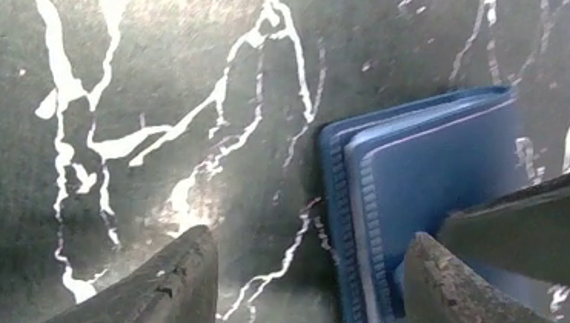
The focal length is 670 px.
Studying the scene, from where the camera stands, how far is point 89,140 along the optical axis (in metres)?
0.184

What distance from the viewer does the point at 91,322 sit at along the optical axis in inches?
3.67

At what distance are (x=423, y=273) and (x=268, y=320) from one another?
0.106 metres

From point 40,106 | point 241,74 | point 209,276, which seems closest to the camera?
point 209,276

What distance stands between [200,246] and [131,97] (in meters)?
0.067

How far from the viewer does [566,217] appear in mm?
197

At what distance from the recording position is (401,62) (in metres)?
0.226

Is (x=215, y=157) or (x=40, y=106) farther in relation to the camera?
(x=215, y=157)

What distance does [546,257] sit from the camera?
8.17 inches

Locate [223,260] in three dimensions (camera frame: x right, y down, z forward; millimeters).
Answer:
(-19, 31, 208)

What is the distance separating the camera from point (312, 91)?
0.698ft

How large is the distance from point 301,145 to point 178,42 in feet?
0.169

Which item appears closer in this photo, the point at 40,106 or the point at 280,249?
the point at 40,106

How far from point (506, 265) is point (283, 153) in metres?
0.081

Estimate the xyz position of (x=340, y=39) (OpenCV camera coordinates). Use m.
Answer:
(0.018, -0.039, 0.214)

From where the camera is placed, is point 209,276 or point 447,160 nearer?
point 209,276

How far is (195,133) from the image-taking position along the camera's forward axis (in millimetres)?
197

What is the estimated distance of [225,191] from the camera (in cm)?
20.5

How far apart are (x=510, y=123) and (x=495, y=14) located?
1.72 inches

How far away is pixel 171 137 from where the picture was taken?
0.194 m

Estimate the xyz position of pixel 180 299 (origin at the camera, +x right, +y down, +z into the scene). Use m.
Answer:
(-0.018, 0.023, 0.114)

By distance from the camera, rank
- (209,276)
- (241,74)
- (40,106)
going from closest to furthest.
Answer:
(209,276)
(40,106)
(241,74)
